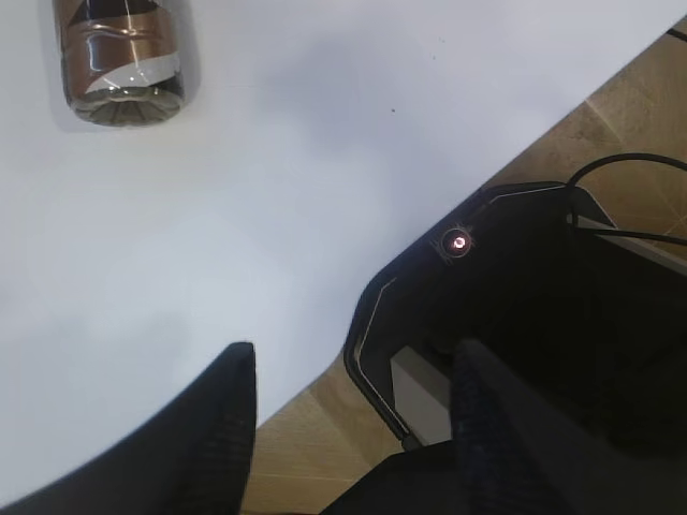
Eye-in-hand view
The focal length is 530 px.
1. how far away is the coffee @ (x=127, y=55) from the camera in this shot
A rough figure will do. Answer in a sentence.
The distance from the camera to the coffee @ (x=127, y=55) is 26 centimeters.
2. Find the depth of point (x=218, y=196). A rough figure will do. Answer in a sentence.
Point (x=218, y=196) appears at a camera distance of 32 centimeters.
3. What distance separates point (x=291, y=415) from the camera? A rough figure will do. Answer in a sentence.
Point (x=291, y=415) sits 109 centimeters from the camera.
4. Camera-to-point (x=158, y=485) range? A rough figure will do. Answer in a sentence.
The camera is separated from point (x=158, y=485) by 7 centimeters.
